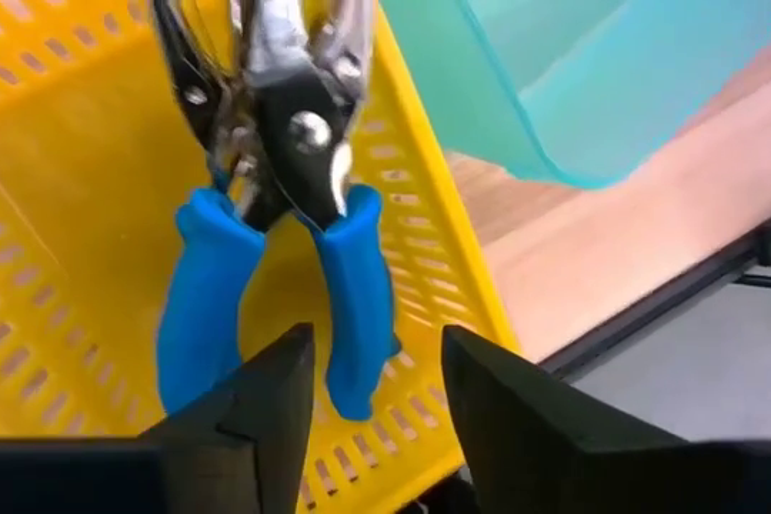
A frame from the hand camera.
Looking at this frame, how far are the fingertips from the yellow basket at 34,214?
0.109 meters
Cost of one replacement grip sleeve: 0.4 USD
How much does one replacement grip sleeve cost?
One replacement grip sleeve costs 0.4 USD.
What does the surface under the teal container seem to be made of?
Wood or wood-look board
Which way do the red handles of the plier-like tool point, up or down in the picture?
The tool's handles are blue, not red, and they point down in the picture.
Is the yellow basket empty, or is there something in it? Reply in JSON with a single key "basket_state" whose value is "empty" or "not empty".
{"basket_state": "not empty"}
